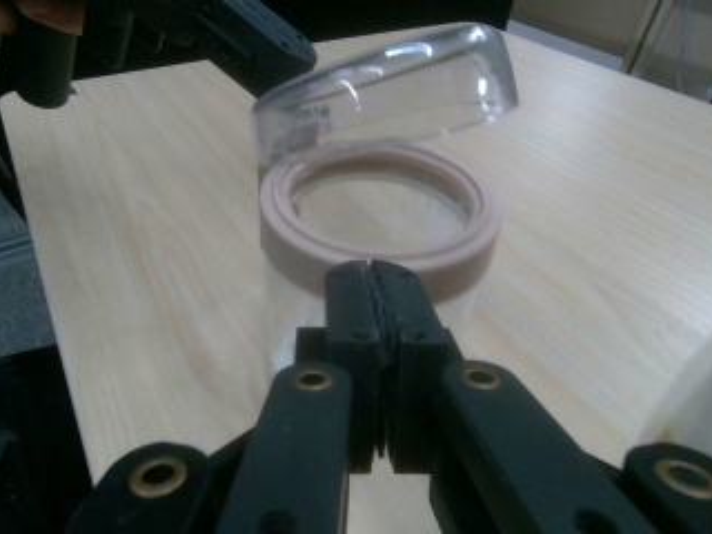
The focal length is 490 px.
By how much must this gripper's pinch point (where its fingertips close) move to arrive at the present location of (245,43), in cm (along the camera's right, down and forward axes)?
(-4.0, -8.6, 5.6)

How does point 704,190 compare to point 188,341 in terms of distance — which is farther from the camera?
point 704,190

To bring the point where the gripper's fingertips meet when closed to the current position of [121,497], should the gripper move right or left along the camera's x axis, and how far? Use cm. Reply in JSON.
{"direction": "left", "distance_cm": 2.6}

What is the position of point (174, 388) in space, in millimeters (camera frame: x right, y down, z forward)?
(-78, 52, 204)

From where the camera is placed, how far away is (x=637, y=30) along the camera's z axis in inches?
59.64

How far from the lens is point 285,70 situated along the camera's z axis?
6.74 inches

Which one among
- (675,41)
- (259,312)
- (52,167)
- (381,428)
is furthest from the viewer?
(675,41)

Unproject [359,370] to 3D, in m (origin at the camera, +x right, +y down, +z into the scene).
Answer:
(0.000, 0.016, 0.076)

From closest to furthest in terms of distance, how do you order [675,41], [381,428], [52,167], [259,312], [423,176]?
[381,428] < [423,176] < [259,312] < [52,167] < [675,41]

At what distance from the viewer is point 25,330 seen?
109.2 cm

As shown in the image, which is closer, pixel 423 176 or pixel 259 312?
pixel 423 176

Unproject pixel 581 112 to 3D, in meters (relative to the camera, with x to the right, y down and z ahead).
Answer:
(0.209, -0.144, 0.465)

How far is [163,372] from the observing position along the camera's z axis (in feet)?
0.685

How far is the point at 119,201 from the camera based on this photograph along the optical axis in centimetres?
30.4

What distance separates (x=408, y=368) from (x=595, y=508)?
3.2cm

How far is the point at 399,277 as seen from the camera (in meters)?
0.099

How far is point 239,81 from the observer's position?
0.178 metres

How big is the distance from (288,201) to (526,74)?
472 millimetres

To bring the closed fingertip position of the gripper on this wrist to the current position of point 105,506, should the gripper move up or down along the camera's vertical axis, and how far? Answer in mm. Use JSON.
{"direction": "down", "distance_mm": 19}

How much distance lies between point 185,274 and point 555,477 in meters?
0.236

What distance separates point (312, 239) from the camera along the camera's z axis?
13.6 centimetres

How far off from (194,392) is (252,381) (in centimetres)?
2.5

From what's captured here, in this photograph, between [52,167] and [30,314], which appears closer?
[52,167]

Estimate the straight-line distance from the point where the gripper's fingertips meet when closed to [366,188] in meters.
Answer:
0.079

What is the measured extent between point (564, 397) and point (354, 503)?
0.106 meters

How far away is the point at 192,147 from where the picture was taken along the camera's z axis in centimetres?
36.3

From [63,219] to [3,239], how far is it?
133.1 centimetres
